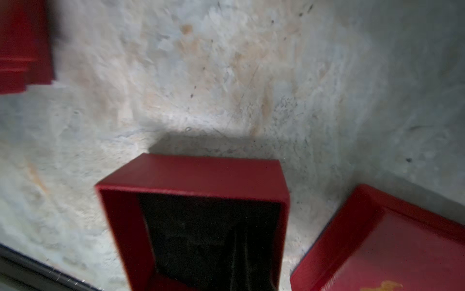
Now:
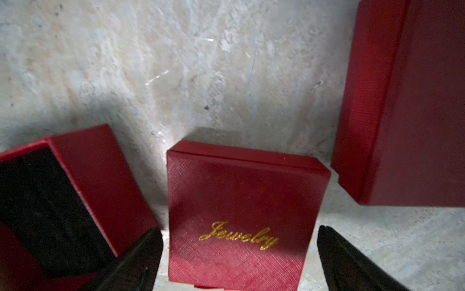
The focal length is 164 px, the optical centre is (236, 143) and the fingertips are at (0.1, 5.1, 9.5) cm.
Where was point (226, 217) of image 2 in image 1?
[402, 281]
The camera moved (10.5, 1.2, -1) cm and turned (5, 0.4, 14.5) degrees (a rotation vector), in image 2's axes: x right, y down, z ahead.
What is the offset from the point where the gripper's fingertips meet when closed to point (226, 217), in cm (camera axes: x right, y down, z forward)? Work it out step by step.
In image 1: (402, 281)
Lens distortion: small
Corrected for the turn = (402, 281) rotated by (-5, -0.4, -14.5) degrees = (444, 255)
Shift in x = 444 - 226 = 218 px
Pixels from centre = 444 - 236 = 208 px
Depth = (focal length * move right - pixels from centre * move ahead) / shift = (164 * 10.5 - 208 * (-1)) / 218 = (1722 - (-208)) / 218 = 1930 / 218 = 8.9 cm
Right of the camera: about -0.5 cm
Down from the camera: about 3.7 cm
From the fingertips = (right, down, depth) - fingertips = (-0.5, 3.7, 8.9) - (0.1, 5.1, 9.5) = (-0.6, -1.4, -0.6) cm
If I closed now, would that point be between the fingertips? maybe
